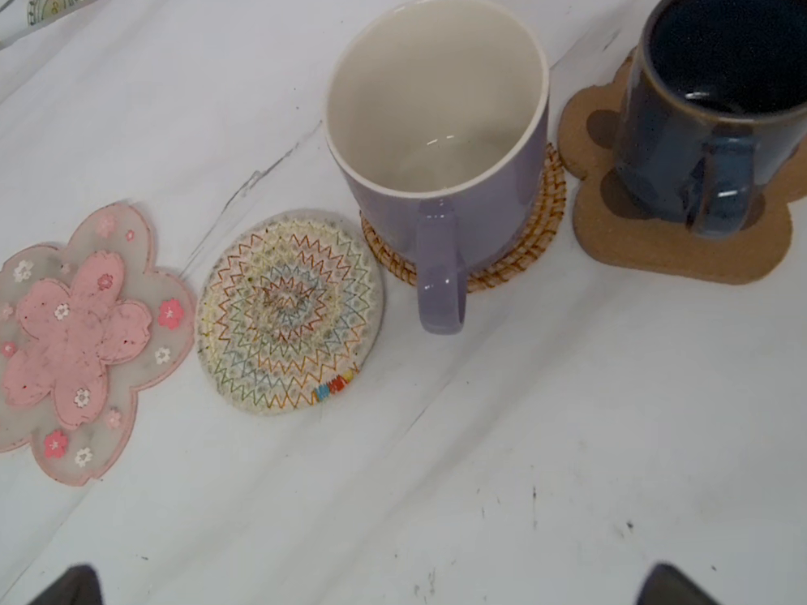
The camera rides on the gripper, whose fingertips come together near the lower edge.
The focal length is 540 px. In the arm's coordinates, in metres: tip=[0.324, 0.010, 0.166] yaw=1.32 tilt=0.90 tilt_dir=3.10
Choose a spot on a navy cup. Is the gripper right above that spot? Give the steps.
Navy cup: at (736, 78)
Spot straight below the gripper: (452, 561)
Gap right in the picture ≈ 0.134 m
Gap up in the picture ≈ 0.170 m
Picture right, in the arm's axes = (cos(yaw), sin(yaw)) = (cos(1.32), sin(1.32)) = (0.248, 0.969)
Picture up, in the arm's axes = (-sin(yaw), cos(yaw)) = (-0.969, 0.248)
Move = gap right · picture right + gap up · picture up = 0.134 · (0.248, 0.969) + 0.170 · (-0.969, 0.248) = (-0.131, 0.172) m
Goal = tip + move = (0.324, 0.010) + (-0.131, 0.172) = (0.193, 0.182) m
Length of the move = √((-0.131)² + 0.172²) = 0.216 m
Lined up (within 0.02 m)? 0.216 ≥ 0.02, so no
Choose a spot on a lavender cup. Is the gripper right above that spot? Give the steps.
Lavender cup: at (436, 105)
Spot straight below the gripper: (452, 561)
Gap right in the picture ≈ 0.011 m, ignoring height (the point only appears left of the landing spot because of the viewpoint)
Gap up in the picture ≈ 0.189 m
Picture right, in the arm's axes = (cos(yaw), sin(yaw)) = (cos(1.32), sin(1.32)) = (0.248, 0.969)
Picture up, in the arm's axes = (-sin(yaw), cos(yaw)) = (-0.969, 0.248)
Move = gap right · picture right + gap up · picture up = 0.011 · (0.248, 0.969) + 0.189 · (-0.969, 0.248) = (-0.180, 0.058) m
Goal = tip + move = (0.324, 0.010) + (-0.180, 0.058) = (0.144, 0.068) m
Length of the move = √((-0.180)² + 0.058²) = 0.189 m
Lined up (within 0.02 m)? 0.189 ≥ 0.02, so no
